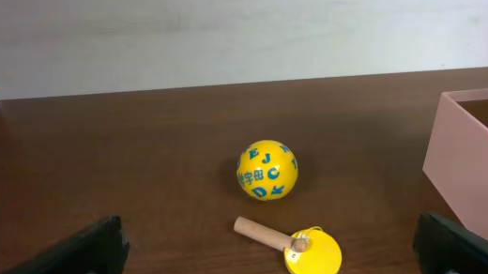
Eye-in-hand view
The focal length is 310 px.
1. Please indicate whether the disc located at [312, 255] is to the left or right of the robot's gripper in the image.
Right
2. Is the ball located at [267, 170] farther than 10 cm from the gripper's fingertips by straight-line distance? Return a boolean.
True
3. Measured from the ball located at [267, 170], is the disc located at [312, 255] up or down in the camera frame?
Down
